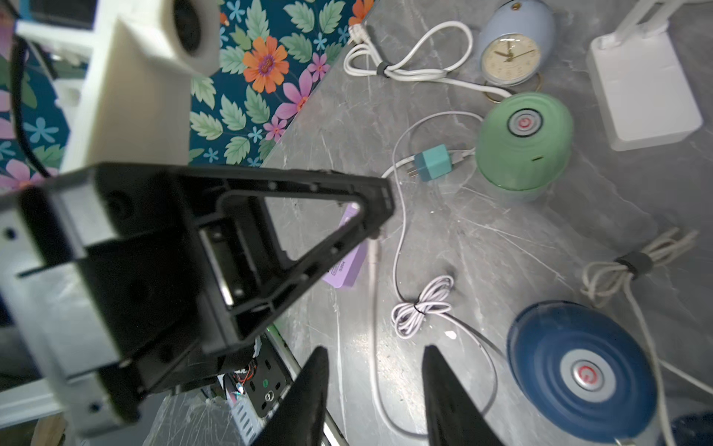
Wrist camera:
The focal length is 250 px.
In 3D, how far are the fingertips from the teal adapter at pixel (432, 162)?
Straight-line range from the fingertips to the teal adapter at pixel (432, 162): 28.8 cm.
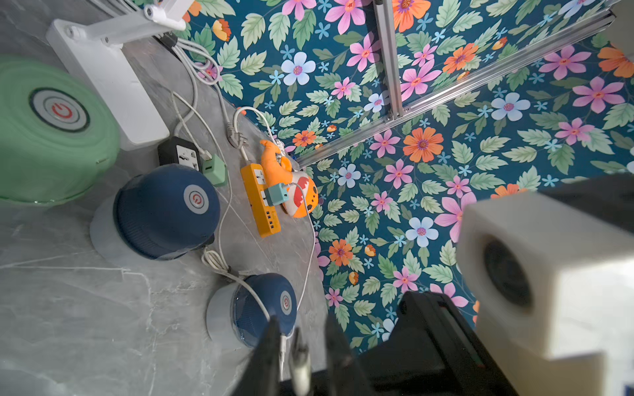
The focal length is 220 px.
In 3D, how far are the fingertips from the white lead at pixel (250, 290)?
Straight-line range from the fingertips to the white lead at pixel (250, 290): 21.3 cm.
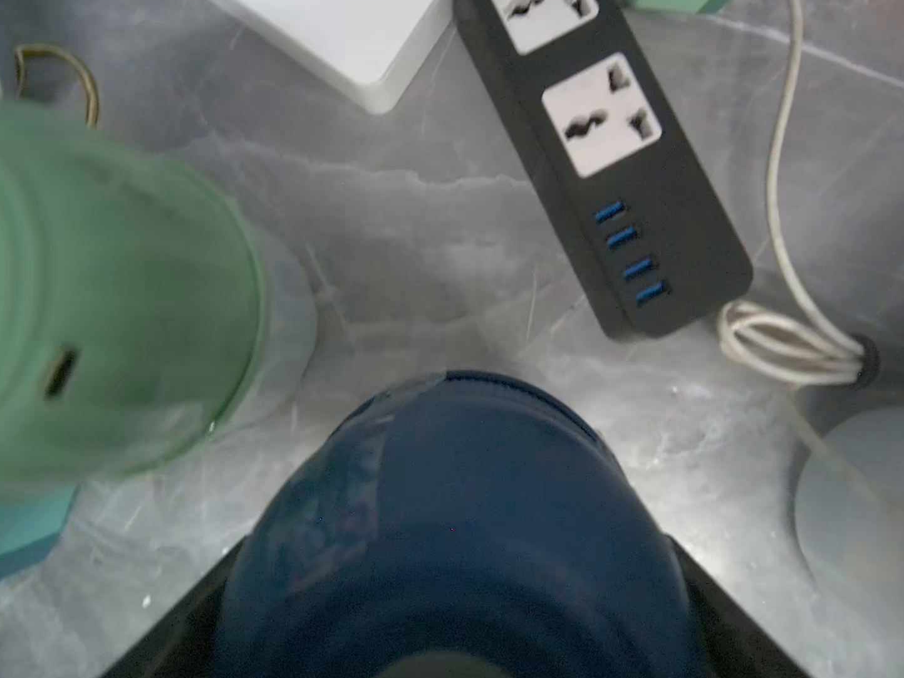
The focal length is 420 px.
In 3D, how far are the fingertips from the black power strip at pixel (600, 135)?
Straight-line range from the fingertips to the black power strip at pixel (600, 135): 13.7 cm.
